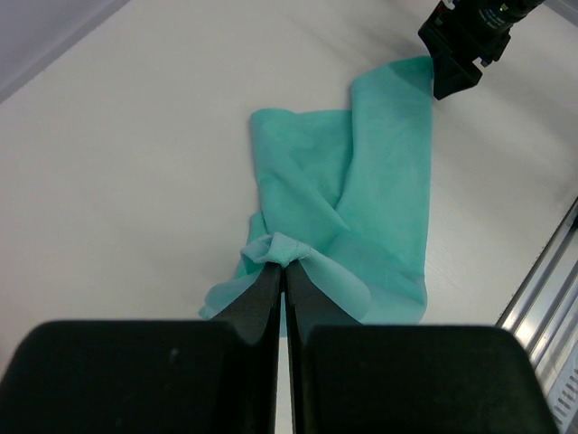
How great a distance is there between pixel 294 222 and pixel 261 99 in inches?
7.44

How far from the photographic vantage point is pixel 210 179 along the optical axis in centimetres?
47.4

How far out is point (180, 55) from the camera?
1.694 feet

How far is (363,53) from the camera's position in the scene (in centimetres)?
53.8

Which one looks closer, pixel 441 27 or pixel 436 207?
pixel 441 27

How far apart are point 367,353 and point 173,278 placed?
43.8cm

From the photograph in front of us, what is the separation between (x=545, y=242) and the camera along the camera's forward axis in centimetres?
48.8

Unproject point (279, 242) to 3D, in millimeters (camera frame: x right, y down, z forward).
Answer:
(-4, 9, 140)

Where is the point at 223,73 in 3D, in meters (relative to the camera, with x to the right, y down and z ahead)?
(-0.097, -0.211, 0.514)

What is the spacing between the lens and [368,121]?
49.1 centimetres

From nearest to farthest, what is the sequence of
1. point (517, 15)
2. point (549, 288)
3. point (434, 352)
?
point (434, 352)
point (517, 15)
point (549, 288)

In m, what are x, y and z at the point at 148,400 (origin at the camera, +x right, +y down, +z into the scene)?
(-0.012, 0.015, 0.030)

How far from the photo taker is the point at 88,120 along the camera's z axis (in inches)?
18.99

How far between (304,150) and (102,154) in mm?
272

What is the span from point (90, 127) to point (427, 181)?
0.468 metres

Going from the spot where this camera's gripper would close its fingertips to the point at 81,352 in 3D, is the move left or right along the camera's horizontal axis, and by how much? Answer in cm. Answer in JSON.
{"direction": "left", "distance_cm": 1.6}

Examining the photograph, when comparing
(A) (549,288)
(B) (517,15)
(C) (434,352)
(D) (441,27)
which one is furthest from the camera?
(A) (549,288)

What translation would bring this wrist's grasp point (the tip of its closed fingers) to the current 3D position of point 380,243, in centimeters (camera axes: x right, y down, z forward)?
(12.1, 1.4, 31.3)

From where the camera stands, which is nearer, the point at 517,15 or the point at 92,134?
the point at 517,15

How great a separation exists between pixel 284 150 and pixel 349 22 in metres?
0.248

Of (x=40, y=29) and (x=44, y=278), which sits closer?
(x=44, y=278)

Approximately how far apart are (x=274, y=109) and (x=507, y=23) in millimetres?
293

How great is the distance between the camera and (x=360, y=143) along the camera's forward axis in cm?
47.9

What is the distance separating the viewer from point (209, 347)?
0.109 ft

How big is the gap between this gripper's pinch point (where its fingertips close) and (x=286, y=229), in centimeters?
30.3

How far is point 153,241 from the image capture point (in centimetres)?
44.9

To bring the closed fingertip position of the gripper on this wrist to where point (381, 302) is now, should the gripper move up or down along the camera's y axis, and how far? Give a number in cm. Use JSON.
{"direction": "down", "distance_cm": 8.4}
